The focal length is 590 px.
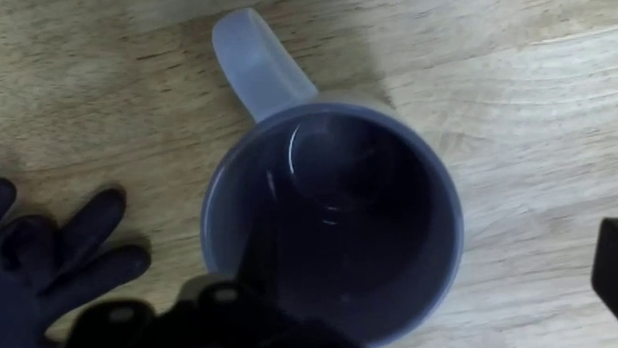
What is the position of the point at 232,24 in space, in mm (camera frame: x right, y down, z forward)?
(-27, -52, 205)

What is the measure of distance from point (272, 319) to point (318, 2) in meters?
0.217

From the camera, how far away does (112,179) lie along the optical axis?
0.326 metres

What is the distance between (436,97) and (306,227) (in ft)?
0.308

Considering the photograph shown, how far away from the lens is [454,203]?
18.1 centimetres

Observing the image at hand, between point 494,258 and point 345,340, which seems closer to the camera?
point 345,340

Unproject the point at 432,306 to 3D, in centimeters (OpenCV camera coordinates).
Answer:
(4.0, 4.3, 18.9)

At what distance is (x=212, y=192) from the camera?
7.29 inches

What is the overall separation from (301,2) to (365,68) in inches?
1.80

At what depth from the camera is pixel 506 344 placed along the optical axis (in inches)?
13.01

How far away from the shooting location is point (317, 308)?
0.221m

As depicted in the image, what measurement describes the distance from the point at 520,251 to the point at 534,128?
0.222ft

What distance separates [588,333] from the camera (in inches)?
12.78

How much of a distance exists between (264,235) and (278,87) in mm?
72

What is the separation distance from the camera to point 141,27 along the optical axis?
304 mm

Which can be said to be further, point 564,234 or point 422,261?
point 564,234

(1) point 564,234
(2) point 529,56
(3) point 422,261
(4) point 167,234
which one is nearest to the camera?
(3) point 422,261

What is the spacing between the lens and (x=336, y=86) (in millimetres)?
302

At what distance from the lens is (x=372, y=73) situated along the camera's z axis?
0.980 ft

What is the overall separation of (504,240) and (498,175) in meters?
0.037

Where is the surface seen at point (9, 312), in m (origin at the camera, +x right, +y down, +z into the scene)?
(-0.165, 0.076, 0.332)

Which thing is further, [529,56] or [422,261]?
[529,56]

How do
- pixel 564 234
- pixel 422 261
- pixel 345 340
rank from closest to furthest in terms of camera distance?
pixel 345 340 < pixel 422 261 < pixel 564 234
